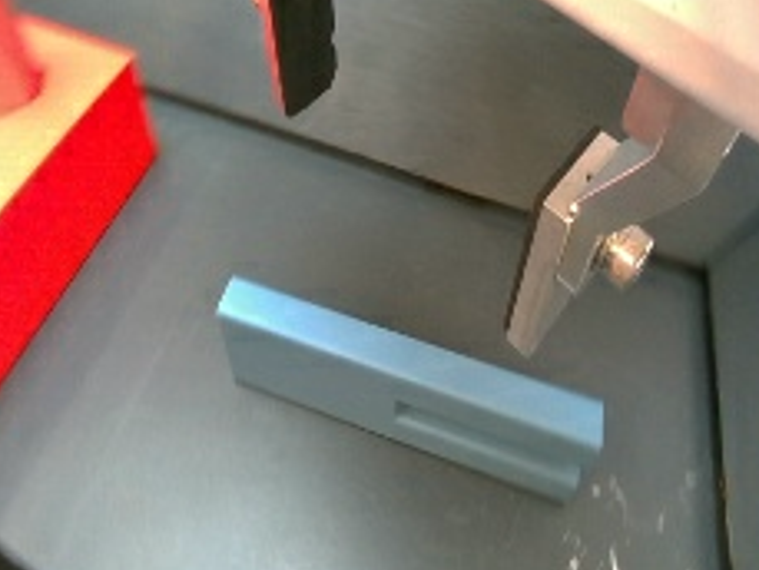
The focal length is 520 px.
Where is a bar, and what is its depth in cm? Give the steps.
Location: (409, 382)
Edges: (224, 328), (593, 456)
Apparent size = √((593 - 224)² + (456 - 328)²) = 391 px
Real size ≈ 14.6 cm
Distance = focal length × real size / apparent size = 520 × 14.6 / 391 = 19.4 cm
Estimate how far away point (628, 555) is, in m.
0.205
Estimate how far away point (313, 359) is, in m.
0.204
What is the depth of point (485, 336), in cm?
25.2
